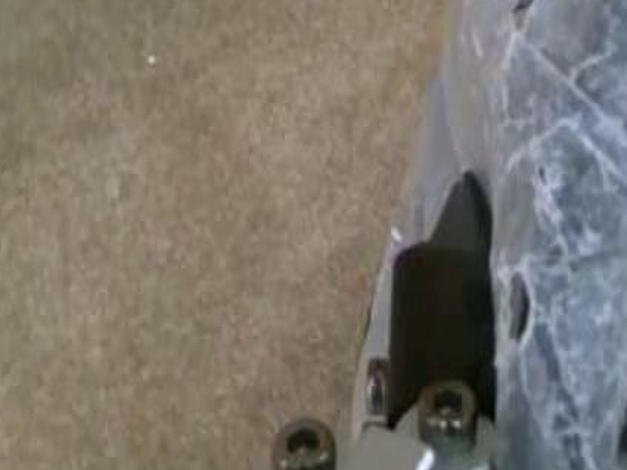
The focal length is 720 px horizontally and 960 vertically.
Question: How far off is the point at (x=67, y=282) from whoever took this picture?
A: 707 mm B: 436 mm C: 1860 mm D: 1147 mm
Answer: B

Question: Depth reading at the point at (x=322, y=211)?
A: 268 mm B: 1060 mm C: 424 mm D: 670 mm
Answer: C

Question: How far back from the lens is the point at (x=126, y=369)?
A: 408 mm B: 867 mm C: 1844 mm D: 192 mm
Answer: A

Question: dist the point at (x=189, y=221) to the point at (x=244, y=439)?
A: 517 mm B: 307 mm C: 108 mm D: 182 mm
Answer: C

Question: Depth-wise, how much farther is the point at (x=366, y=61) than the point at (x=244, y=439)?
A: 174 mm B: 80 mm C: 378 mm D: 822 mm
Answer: B

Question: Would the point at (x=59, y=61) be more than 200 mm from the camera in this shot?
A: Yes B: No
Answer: A

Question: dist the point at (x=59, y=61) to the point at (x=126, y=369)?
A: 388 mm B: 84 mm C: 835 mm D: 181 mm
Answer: D

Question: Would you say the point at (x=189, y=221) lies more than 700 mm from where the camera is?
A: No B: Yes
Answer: A

